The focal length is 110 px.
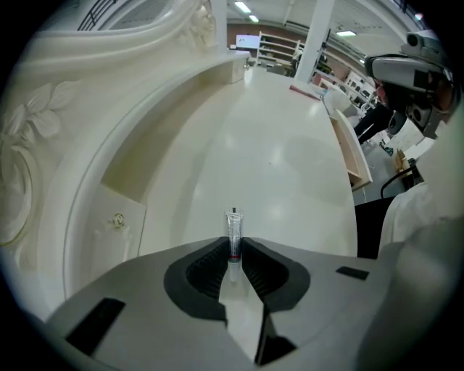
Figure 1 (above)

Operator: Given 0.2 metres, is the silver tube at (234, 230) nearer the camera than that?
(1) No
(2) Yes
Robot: 2
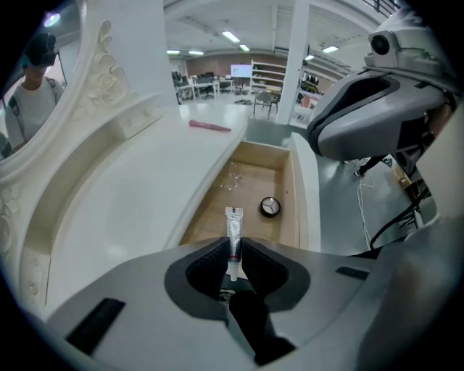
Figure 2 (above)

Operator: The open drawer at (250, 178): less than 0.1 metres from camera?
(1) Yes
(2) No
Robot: 2
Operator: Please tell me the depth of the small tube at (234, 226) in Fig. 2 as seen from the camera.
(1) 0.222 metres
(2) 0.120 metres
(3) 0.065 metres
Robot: 2
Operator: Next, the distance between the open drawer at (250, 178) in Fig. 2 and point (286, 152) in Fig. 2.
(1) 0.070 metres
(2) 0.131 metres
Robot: 2
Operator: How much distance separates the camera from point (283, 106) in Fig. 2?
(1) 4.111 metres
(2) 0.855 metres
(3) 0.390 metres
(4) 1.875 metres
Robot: 4
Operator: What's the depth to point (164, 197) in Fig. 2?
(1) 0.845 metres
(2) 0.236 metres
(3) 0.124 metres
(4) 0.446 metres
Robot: 3
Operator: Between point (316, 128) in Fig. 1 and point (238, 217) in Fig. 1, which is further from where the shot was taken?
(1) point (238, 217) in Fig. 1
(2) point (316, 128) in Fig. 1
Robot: 2
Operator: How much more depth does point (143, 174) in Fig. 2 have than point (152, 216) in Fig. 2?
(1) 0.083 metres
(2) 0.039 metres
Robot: 2
